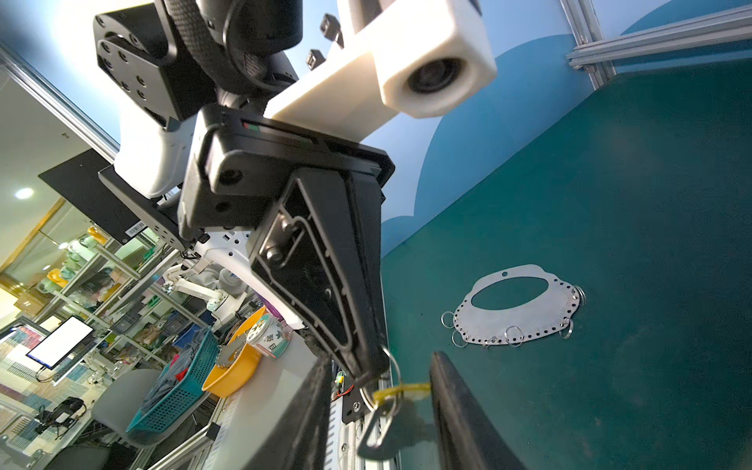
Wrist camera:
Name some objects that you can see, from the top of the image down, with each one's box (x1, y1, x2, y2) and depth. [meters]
1. white perforated plate: [452, 264, 581, 345]; 0.336 m
2. teal plastic basket: [127, 332, 219, 433]; 0.970 m
3. gray chair: [92, 369, 210, 448]; 1.022 m

